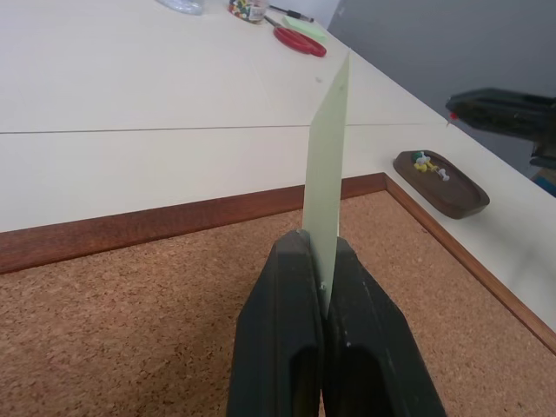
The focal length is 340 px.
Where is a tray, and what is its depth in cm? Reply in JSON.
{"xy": [452, 194], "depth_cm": 33.2}
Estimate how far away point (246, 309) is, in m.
0.067
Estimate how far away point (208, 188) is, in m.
0.209
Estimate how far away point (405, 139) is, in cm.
41.9
